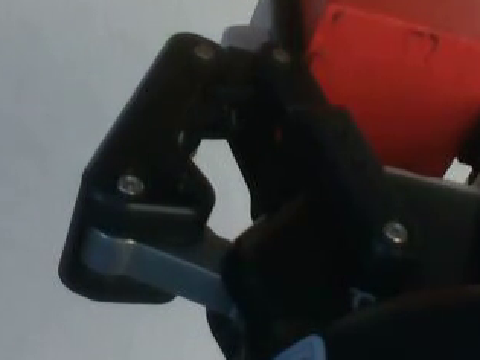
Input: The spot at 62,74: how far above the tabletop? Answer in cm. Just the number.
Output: 0.0
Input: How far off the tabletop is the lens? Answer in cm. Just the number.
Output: 52.9
